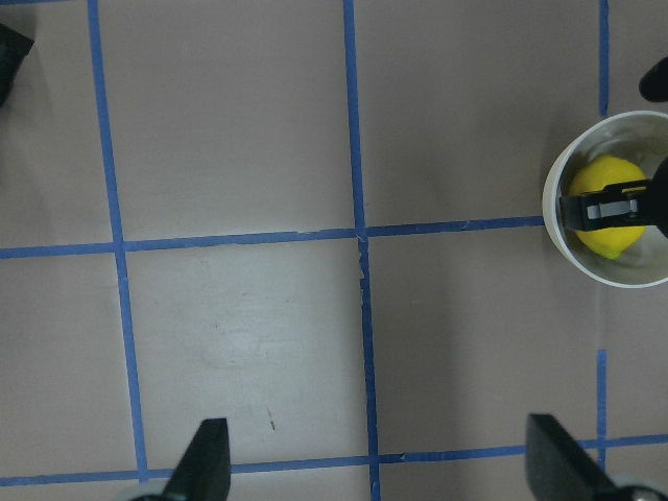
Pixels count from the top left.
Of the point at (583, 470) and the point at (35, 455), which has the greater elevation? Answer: the point at (583, 470)
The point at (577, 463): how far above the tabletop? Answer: 14.9 inches
